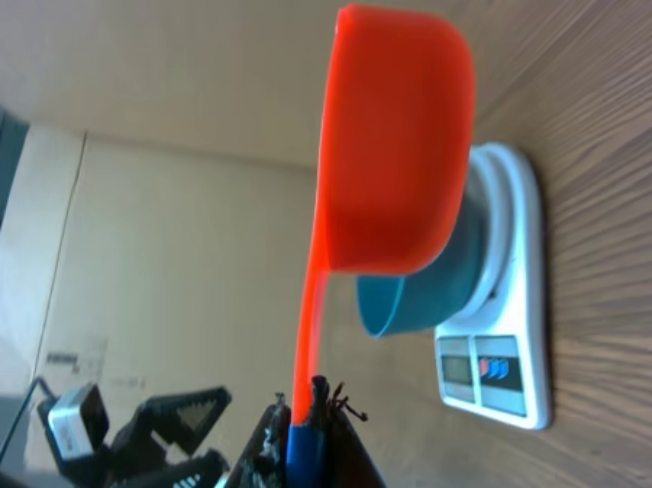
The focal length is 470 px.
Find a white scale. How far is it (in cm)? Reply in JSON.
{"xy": [491, 364], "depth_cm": 35.7}
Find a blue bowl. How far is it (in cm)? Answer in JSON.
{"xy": [407, 303], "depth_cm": 33.0}
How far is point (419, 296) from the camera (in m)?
0.33
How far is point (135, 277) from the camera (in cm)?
113.8
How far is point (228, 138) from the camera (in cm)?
100.6
